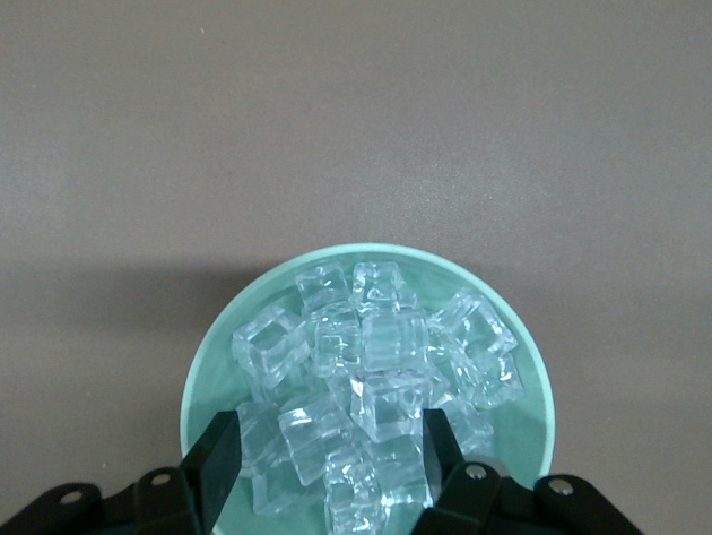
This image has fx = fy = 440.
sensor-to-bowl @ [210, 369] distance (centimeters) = 16.1
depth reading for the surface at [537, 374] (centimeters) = 15.4
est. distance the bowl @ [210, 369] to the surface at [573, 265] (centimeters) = 16.9
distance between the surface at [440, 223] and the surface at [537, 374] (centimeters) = 8.3
